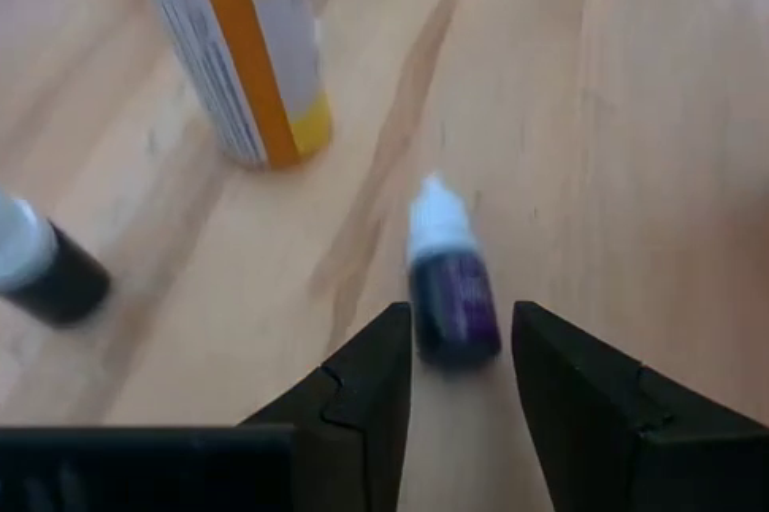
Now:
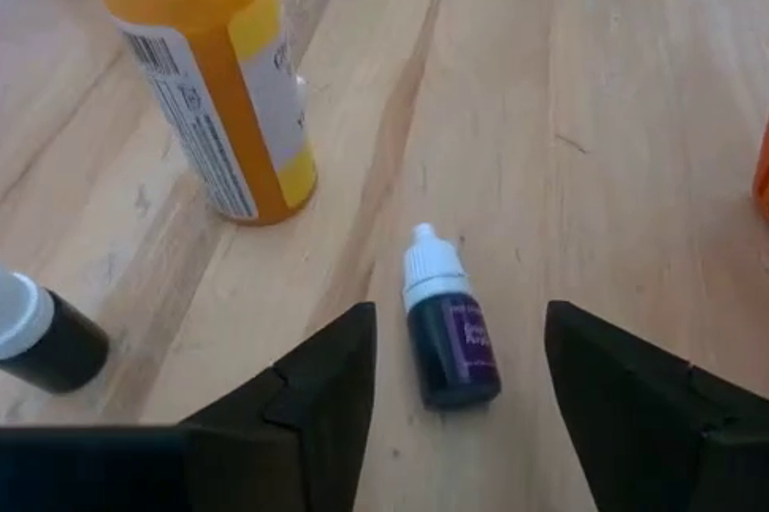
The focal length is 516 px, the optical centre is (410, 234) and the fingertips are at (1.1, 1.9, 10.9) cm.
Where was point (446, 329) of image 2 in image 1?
[448, 289]
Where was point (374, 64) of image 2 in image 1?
[398, 16]
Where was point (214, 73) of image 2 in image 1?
out of view
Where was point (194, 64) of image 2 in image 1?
out of view
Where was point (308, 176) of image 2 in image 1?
[322, 124]
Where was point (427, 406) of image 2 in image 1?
[429, 365]
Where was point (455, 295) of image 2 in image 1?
[461, 254]
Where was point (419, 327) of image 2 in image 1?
[421, 283]
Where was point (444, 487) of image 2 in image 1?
[441, 446]
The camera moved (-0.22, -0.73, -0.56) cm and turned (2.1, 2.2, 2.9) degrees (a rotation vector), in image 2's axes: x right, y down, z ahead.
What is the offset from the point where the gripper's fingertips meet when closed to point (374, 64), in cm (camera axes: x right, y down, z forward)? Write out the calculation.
In image 1: (398, 16)
Lens distortion: small
Corrected for the turn = (398, 16) rotated by (-2.1, -2.2, -2.9) degrees = (368, 39)
Disparity in y = 39 − 64 = -25 px
Pixels from centre = 39 − 234 = -195 px
Depth = (focal length × move down − pixels from centre × move ahead) / disparity = (516 × (-0.73) − (-195) × (-0.56)) / (-25) = (-376.68 − 109.2) / (-25) = -485.88 / (-25) = 19.4 cm
Right of the camera = (x − centre x) × depth / focal length = (374 − 410) × 19.4 / 516 = -1.4 cm
Down from the camera = (y − centre y) × depth / focal length = (64 − 234) × 19.4 / 516 = -6.4 cm
From the fingertips = (right, down, depth) − fingertips = (-1.4, -6.4, 19.4) − (1.1, 1.9, 10.9) = (-2.5, -8.3, 8.5) cm
If I closed now, would that point be between the fingertips? no
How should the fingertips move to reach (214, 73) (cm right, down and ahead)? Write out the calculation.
In image 1: out of view, so can't triangulate
Depth ≈ 11.1 cm
Right of the camera = (x − centre x) × depth / focal length = (214 − 410) × 11.1 / 516 = -4.2 cm
Down from the camera = (y − centre y) × depth / focal length = (73 − 234) × 11.1 / 516 = -3.5 cm
From the fingertips = (right, down, depth) − fingertips = (-4.2, -3.5, 11.1) − (1.1, 1.9, 10.9) = (-5.3, -5.4, 0.2) cm
If I closed now, would that point be between the fingertips? no
